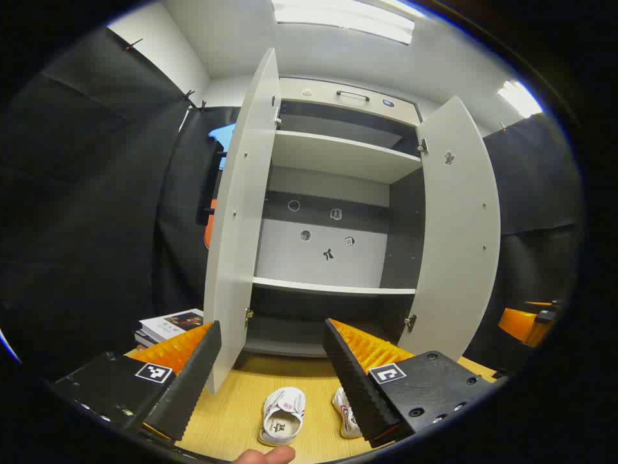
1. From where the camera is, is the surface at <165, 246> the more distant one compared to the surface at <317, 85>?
Yes.
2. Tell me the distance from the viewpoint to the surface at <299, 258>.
0.716 m.
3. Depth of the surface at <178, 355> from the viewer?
0.078 m.
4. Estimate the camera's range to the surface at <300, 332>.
0.544 m.
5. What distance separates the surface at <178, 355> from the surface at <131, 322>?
0.925 m.
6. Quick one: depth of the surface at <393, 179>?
0.734 m.
